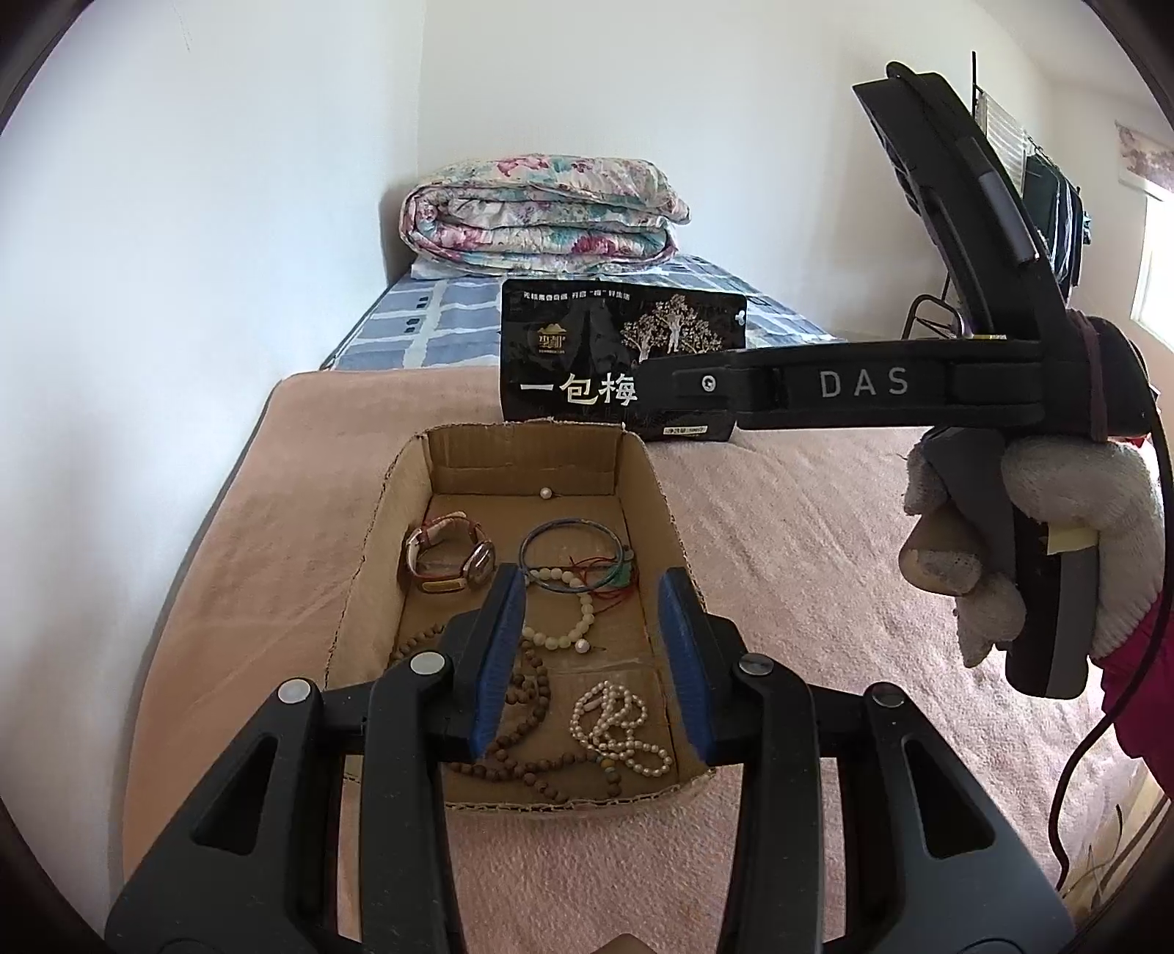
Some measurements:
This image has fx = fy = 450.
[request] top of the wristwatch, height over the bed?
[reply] It reaches 27 millimeters.
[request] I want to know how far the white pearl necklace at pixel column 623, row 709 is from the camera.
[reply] Around 207 millimeters.
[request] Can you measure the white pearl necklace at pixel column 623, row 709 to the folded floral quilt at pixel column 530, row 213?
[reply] Somewhere around 1099 millimeters.
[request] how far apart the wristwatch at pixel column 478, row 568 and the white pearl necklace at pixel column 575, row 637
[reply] I'd say 75 millimeters.
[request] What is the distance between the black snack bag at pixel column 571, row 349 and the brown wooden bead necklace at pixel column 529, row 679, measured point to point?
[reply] ~285 millimeters
